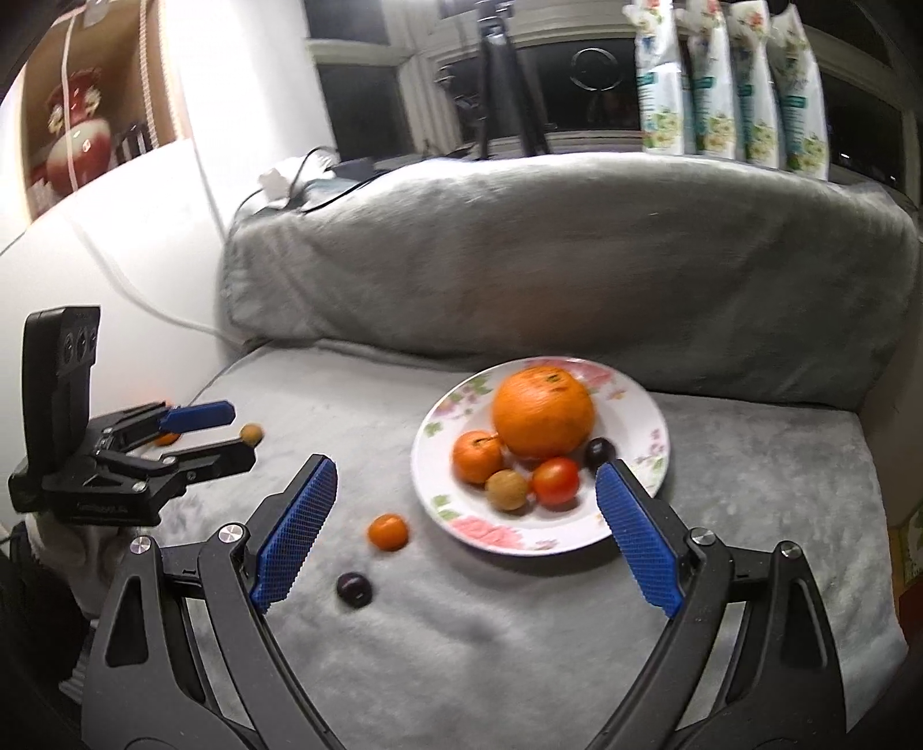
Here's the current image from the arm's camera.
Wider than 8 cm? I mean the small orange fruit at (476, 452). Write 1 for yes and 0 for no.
0
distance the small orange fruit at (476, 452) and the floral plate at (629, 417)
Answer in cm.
11.7 cm
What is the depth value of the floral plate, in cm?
24.3 cm
